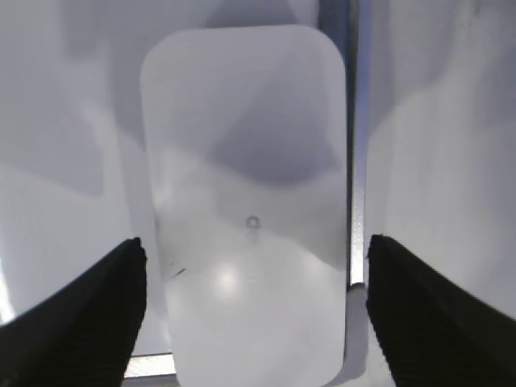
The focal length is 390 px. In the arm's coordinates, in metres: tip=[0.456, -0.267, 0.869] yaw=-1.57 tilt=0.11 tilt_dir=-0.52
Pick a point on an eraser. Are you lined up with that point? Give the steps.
Eraser: pixel (246, 185)
Spot straight below the gripper: (253, 245)
Offset right in the image: about -0.002 m
Offset up in the image: about 0.020 m
Image right, in the arm's axes = (cos(yaw), sin(yaw)) = (cos(-1.57), sin(-1.57)) = (0.001, -1.000)
Image up, in the arm's axes = (-sin(yaw), cos(yaw)) = (1.000, 0.001)
Move = offset right * image right + offset up * image up = -0.002 * (0.001, -1.000) + 0.020 * (1.000, 0.001) = (0.020, 0.002) m
Goal = tip + move = (0.456, -0.267) + (0.020, 0.002) = (0.476, -0.265) m
Length of the move = sqrt(0.020^2 + 0.002^2) = 0.02010 m
Lined up (within 0.02 m)? 0.02010 >= 0.02, so no
